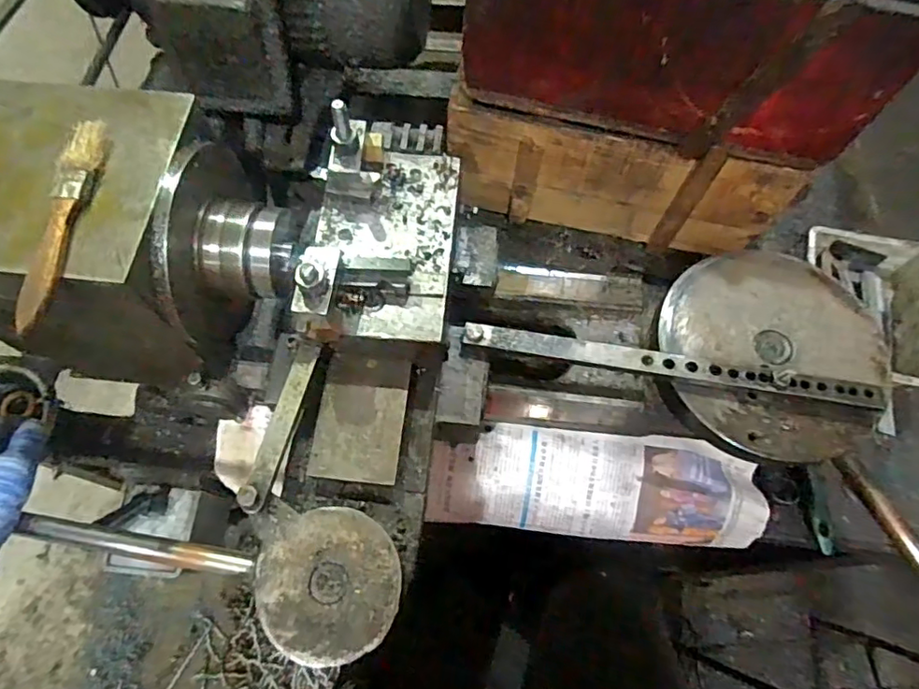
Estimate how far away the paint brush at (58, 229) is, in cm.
35.7
